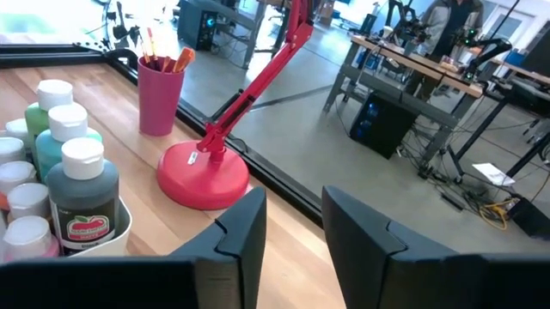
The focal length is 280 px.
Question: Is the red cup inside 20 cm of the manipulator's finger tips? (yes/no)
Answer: No

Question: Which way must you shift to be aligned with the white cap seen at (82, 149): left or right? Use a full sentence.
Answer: Horizontally, the white cap seen at (82, 149) is offset from the gripper to the left.

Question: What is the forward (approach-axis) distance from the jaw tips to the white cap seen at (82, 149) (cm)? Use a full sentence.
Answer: Measured along the approach axis, the fingertips are short of the white cap seen at (82, 149) by 10.0 cm.

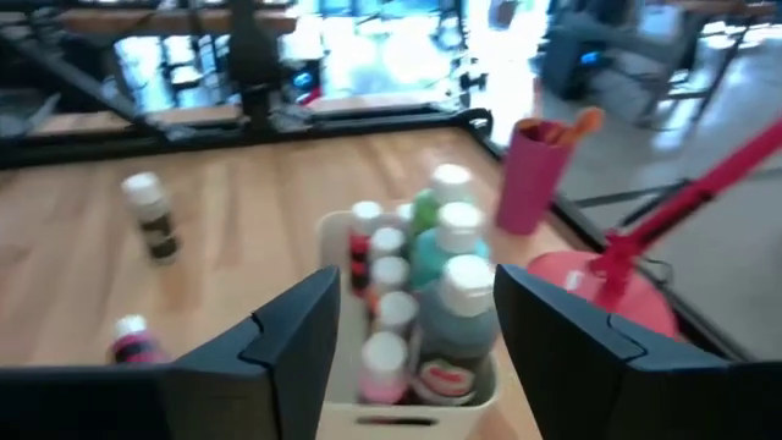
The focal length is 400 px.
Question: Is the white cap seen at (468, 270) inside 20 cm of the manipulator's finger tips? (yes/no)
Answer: Yes

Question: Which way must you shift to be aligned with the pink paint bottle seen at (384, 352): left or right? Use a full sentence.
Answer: Horizontally, the pink paint bottle seen at (384, 352) is offset from the gripper to the left.

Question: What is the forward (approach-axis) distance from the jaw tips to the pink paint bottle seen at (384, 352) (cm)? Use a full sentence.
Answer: Measured along the approach axis, the fingertips are short of the pink paint bottle seen at (384, 352) by 10.2 cm.

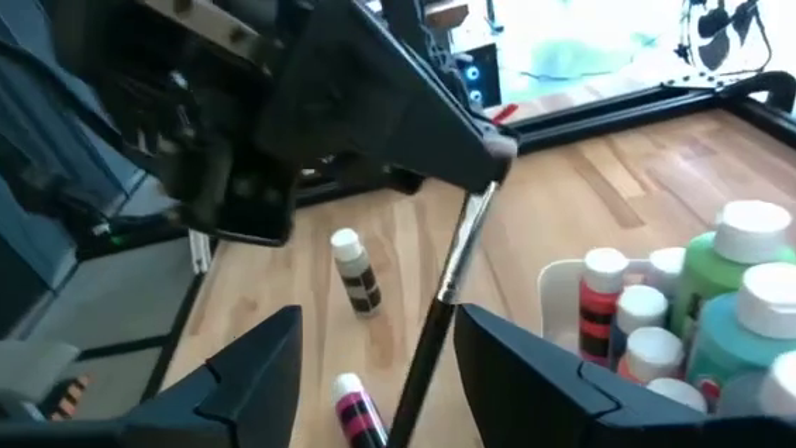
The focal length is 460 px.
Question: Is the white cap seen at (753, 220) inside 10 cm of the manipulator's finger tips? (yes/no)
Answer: No

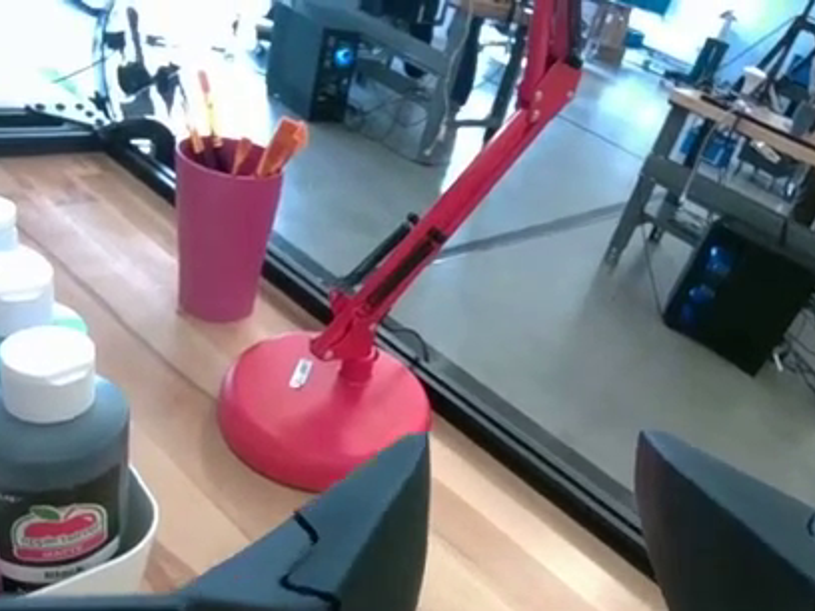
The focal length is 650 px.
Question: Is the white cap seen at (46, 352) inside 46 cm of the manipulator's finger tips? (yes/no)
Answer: Yes

